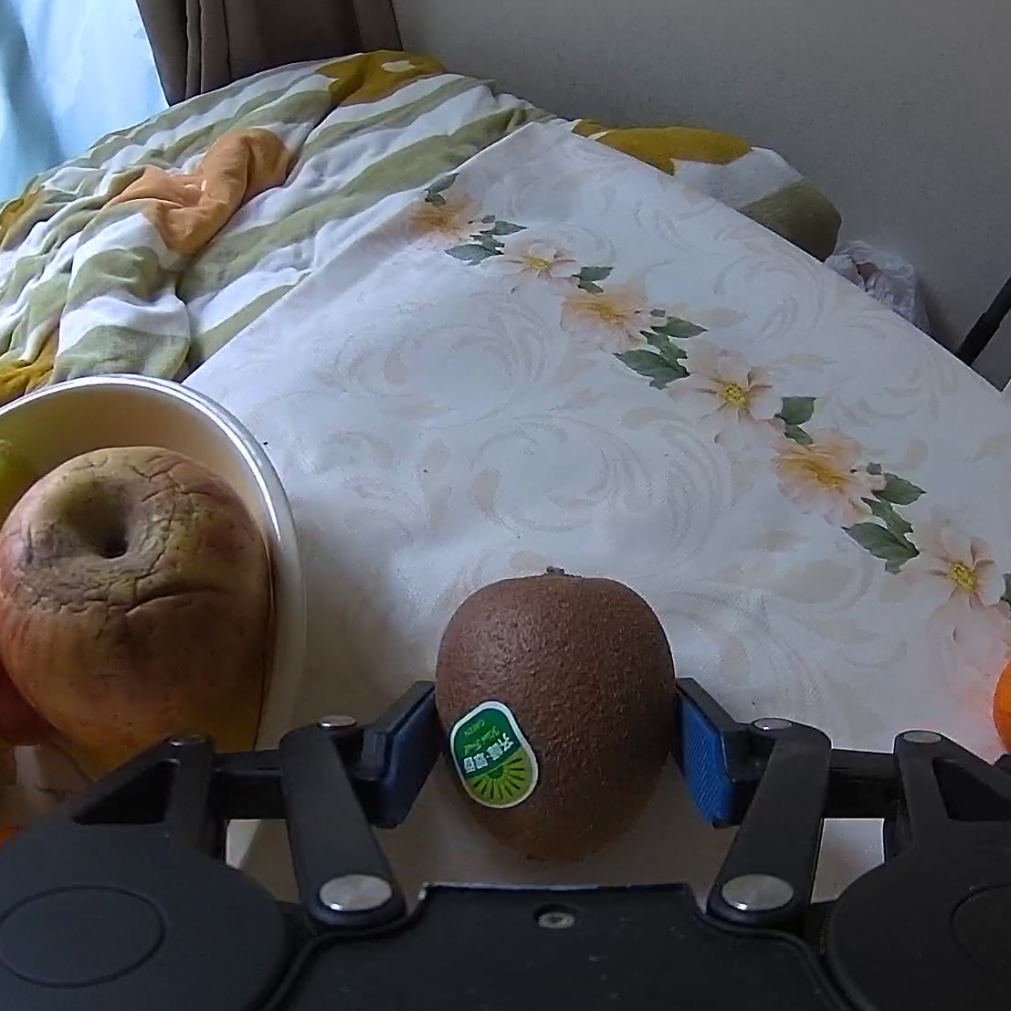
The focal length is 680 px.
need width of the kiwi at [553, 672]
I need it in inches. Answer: 1.8 inches
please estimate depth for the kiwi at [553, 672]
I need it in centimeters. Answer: 12.5 centimeters
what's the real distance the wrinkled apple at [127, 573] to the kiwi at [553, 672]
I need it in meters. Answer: 0.085 meters
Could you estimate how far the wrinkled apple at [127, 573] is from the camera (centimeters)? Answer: 11.2 centimeters
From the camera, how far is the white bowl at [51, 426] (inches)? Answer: 7.0 inches
